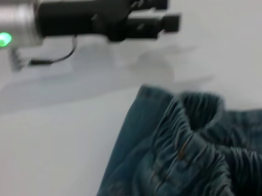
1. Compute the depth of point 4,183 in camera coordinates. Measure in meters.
0.340m
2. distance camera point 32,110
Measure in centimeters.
40.7cm
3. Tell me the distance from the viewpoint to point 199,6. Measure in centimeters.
50.7cm
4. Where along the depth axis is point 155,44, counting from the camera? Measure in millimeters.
457mm
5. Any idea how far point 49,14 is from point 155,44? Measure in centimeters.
17.3cm
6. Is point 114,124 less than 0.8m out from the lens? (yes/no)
yes
